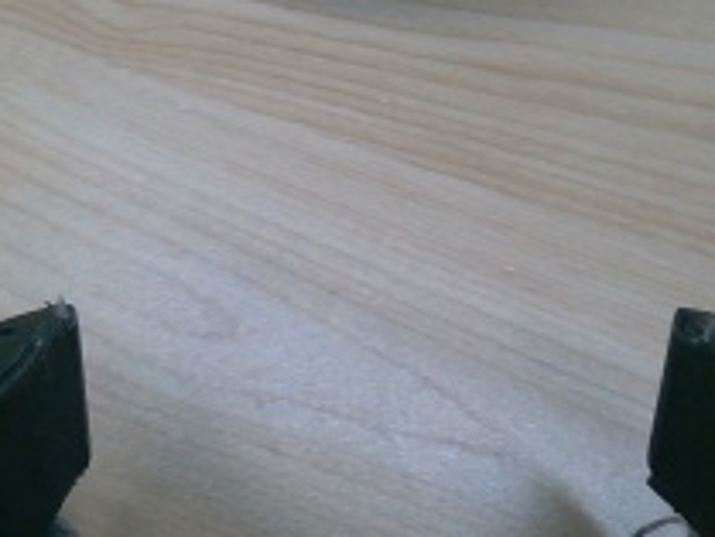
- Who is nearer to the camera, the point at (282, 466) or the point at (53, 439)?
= point at (53, 439)
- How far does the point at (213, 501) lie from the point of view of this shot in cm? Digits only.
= 10.6
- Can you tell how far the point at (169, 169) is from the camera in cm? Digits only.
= 14.1
